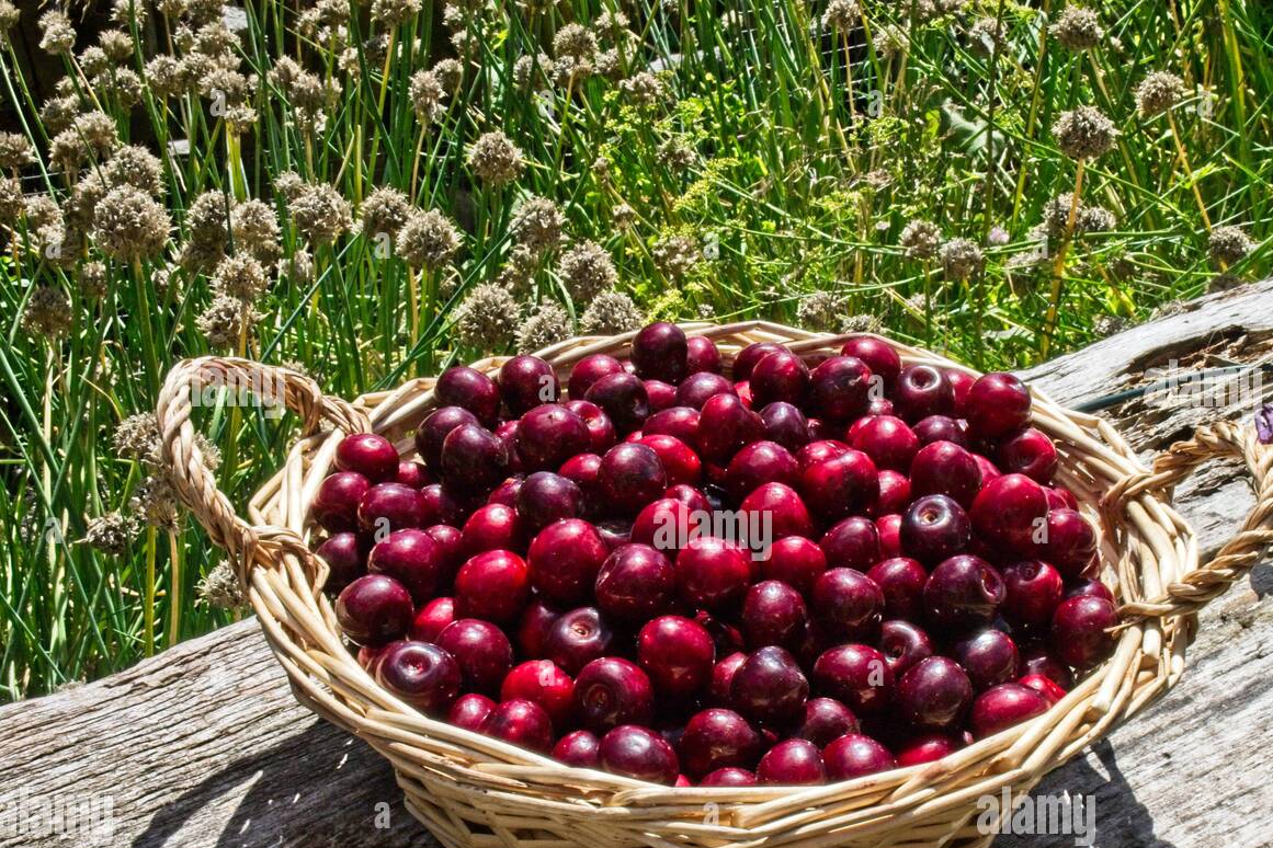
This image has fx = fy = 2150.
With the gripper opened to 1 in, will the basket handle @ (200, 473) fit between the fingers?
nope
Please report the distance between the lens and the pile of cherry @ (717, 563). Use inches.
I'd estimate 26 in.
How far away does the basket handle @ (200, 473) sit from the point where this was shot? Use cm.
Its depth is about 65 cm.
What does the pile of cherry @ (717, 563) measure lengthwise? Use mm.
240 mm or so.
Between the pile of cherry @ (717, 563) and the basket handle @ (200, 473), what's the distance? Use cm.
It comes to 16 cm.
